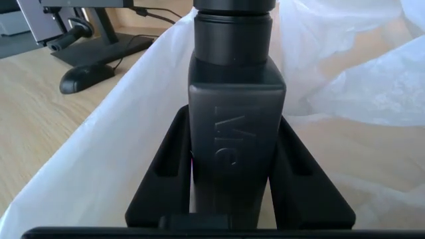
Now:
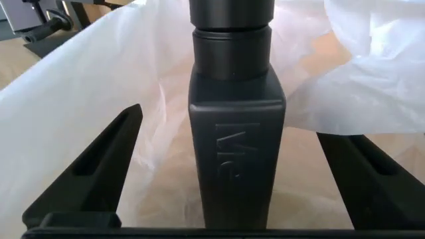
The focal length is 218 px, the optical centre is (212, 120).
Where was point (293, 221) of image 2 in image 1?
[368, 216]
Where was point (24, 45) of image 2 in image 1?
[52, 54]
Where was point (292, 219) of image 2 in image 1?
[367, 214]
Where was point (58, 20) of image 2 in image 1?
[80, 27]
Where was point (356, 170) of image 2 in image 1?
on the gripper
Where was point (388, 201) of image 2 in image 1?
on the gripper
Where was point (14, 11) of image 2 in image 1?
[36, 22]
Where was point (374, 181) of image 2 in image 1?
on the gripper
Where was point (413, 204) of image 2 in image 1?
on the gripper
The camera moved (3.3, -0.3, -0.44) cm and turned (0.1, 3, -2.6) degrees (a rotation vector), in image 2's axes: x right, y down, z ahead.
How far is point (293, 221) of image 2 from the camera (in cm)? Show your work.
In image 1: (368, 216)
Lens distortion: small
With the camera's turn undone = (368, 216) rotated by (-0.1, -3, 2.6) degrees = (347, 220)
Disparity in x = 347 - 293 = 54 px
Pixels from centre = 347 - 212 = 135 px
Depth = (focal length * move right - pixels from centre * move ahead) / disparity = (218 * 3.3 - 135 * (-0.44)) / 54 = (719.4 - (-59.4)) / 54 = 778.8 / 54 = 14.4 cm
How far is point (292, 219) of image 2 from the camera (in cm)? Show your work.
In image 1: (367, 214)
Lens distortion: small
With the camera's turn undone = (367, 214) rotated by (-0.1, -3, 2.6) degrees = (346, 218)
Disparity in x = 346 - 292 = 54 px
Pixels from centre = 346 - 212 = 134 px
Depth = (focal length * move right - pixels from centre * move ahead) / disparity = (218 * 3.3 - 134 * (-0.44)) / 54 = (719.4 - (-58.96)) / 54 = 778.36 / 54 = 14.4 cm
